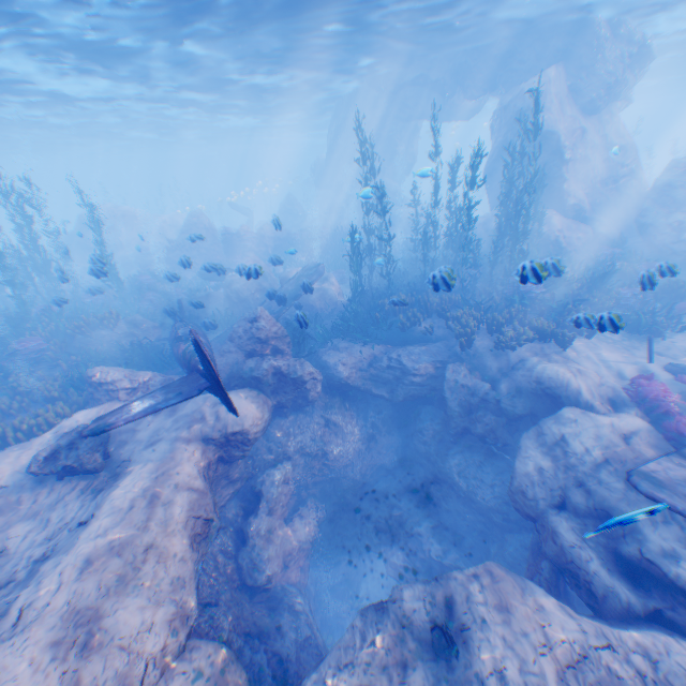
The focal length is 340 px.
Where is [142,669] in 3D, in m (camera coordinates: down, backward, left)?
(4.50, -4.73, 2.77)

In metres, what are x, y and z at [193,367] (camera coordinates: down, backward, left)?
(0.64, -9.06, 3.95)

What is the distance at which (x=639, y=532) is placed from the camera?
6.48 meters

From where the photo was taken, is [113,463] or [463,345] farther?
[463,345]

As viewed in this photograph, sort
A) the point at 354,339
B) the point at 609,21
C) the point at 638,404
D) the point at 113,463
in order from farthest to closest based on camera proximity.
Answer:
the point at 609,21 > the point at 354,339 > the point at 638,404 > the point at 113,463

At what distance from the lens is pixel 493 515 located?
10.8 metres

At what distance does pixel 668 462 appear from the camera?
264 inches

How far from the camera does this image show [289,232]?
2714 centimetres

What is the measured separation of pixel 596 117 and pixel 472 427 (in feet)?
72.5

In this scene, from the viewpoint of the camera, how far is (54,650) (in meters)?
4.64

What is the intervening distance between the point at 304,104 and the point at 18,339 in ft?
103

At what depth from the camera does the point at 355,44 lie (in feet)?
63.3

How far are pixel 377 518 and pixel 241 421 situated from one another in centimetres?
768

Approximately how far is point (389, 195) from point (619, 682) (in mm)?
35184

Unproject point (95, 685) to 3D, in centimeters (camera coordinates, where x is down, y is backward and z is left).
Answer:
(452, -453, 326)

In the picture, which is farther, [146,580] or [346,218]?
[346,218]

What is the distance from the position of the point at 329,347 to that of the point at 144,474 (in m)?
7.76

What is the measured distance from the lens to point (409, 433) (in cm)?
1333

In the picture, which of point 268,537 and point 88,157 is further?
point 88,157

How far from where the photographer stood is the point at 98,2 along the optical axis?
1282 cm

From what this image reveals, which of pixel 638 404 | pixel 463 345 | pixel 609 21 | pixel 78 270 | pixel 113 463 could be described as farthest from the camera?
pixel 78 270

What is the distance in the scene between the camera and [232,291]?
17844 mm

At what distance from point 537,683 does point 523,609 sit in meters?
0.92
